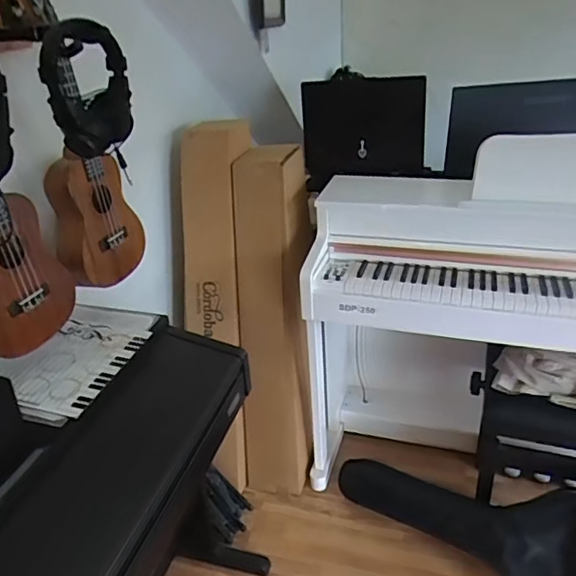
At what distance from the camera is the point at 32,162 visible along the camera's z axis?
43.49 inches

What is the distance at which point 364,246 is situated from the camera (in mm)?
1420

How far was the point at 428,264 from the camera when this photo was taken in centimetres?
137.0

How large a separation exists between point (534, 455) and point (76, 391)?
3.432 ft

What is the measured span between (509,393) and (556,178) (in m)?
0.511

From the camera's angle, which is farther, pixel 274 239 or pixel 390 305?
pixel 274 239

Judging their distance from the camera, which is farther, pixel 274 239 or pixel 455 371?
pixel 455 371

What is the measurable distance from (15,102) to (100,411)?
0.622m

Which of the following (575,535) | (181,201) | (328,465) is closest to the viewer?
(575,535)

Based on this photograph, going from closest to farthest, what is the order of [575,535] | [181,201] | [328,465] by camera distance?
[575,535] → [181,201] → [328,465]

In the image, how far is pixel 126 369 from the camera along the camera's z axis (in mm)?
1006

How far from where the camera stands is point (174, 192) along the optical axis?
1.573 metres

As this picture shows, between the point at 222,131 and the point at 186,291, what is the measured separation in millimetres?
469

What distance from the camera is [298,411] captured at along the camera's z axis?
1.663 m

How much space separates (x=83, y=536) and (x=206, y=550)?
71.4 centimetres

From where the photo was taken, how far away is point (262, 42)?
161.5 centimetres

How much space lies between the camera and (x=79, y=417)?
2.952 feet

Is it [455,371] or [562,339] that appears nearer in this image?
[562,339]

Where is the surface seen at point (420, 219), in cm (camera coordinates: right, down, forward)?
(34.3, -17.6, 137.8)

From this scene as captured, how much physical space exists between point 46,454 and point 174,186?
91.3 cm

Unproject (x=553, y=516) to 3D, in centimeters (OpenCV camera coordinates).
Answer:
(60.3, 52.0, 121.5)

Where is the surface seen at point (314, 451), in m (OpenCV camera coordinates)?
(0.083, 0.519, 1.696)

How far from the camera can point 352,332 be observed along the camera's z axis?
1681 mm
